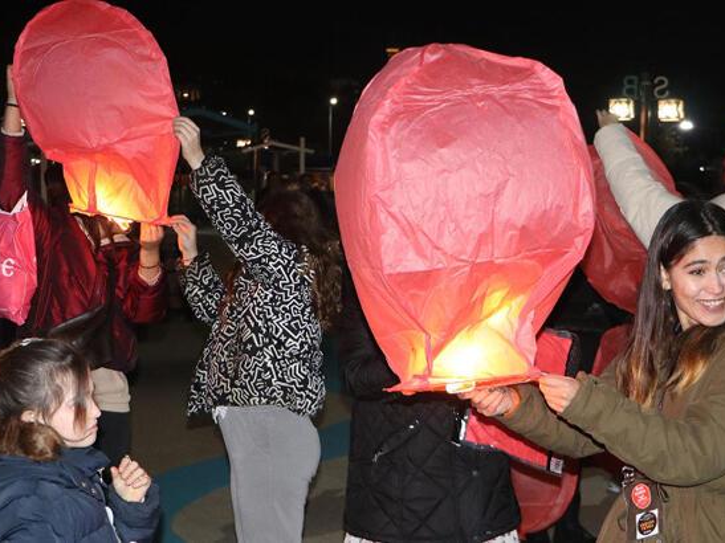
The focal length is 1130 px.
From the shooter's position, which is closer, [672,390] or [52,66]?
[672,390]

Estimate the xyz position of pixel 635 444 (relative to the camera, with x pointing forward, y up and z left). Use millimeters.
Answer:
(2629, -400, -630)

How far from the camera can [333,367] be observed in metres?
11.1

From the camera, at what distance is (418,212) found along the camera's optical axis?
8.01ft

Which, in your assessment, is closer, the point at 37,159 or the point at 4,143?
the point at 4,143

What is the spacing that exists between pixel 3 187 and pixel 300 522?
179 cm

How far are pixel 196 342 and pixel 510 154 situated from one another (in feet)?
33.3

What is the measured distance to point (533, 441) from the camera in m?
3.09

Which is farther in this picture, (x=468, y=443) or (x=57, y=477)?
(x=468, y=443)

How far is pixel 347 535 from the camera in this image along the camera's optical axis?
12.1 ft

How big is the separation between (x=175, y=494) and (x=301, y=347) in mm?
2710

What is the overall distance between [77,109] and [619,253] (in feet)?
7.10

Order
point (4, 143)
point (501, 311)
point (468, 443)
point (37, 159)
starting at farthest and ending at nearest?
point (37, 159), point (4, 143), point (468, 443), point (501, 311)

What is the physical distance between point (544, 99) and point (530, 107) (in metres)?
0.04

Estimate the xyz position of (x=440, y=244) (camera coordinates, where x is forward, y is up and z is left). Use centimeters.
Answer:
(245, 6, -17)

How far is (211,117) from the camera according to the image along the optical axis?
17.6 m

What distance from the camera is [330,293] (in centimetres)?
460

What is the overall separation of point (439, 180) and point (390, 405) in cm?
134

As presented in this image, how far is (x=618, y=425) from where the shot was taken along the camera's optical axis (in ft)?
8.66

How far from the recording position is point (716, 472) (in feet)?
8.70

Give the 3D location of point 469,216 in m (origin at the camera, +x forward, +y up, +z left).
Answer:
(2.45, 0.12, -0.23)

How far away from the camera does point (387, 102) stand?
2.49 metres

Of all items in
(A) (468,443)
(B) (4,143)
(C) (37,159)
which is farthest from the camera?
(C) (37,159)
